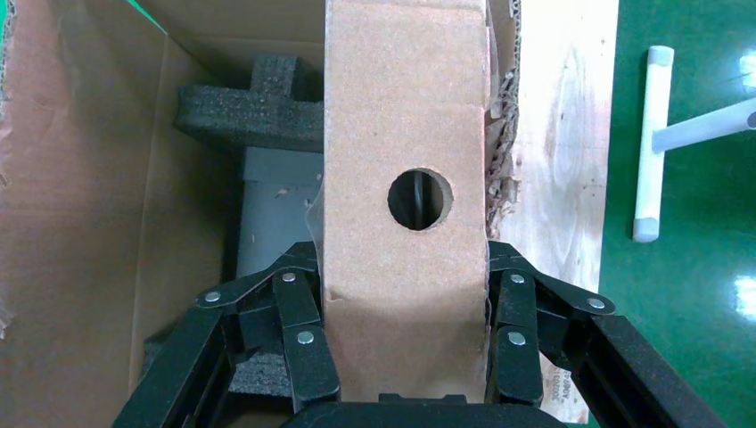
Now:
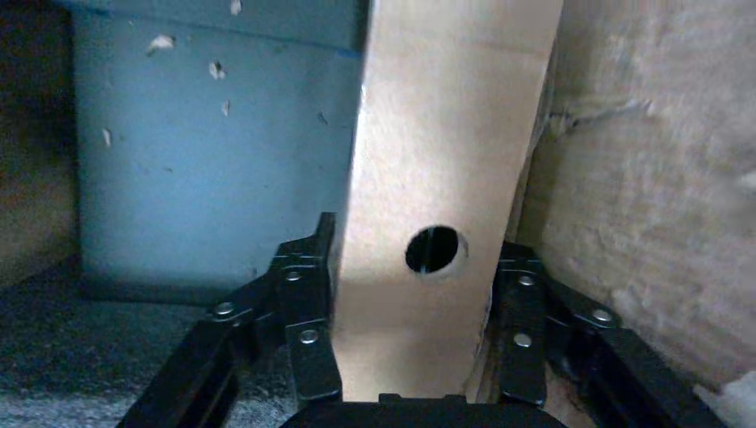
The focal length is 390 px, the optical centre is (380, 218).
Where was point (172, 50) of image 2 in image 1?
[286, 194]
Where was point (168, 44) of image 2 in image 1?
[285, 192]
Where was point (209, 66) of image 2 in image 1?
[303, 201]
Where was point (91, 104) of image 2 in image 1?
[247, 222]
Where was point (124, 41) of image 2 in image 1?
[265, 192]
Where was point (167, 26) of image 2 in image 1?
[285, 185]
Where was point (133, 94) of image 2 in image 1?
[267, 216]
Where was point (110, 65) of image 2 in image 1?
[258, 203]
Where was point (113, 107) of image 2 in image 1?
[257, 223]
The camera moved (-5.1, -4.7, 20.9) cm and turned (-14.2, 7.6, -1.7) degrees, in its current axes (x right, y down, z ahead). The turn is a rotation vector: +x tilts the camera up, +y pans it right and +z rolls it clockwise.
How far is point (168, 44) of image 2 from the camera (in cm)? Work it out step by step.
Same point in image 1: (285, 192)
Lens distortion: small
With the camera's turn undone = (285, 192) rotated by (14.2, -7.6, 1.7) degrees = (224, 84)
Shift in x = 224 − 168 = 56 px
Pixels from centre = 224 − 380 = -156 px
Depth = (focal length × move right − pixels from centre × move ahead) / shift = (390 × (-5.1) − (-156) × 20.9) / 56 = (-1989 − (-3260.4)) / 56 = 1271.4 / 56 = 22.7 cm
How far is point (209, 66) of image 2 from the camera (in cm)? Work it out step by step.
Same point in image 1: (303, 201)
Lens distortion: small
With the camera's turn undone = (303, 201) rotated by (14.2, -7.6, 1.7) degrees = (245, 95)
Shift in x = 245 − 209 = 36 px
Pixels from centre = 245 − 380 = -135 px
Depth = (focal length × move right − pixels from centre × move ahead) / shift = (390 × (-5.1) − (-135) × 20.9) / 36 = (-1989 − (-2821.5)) / 36 = 832.5 / 36 = 23.1 cm
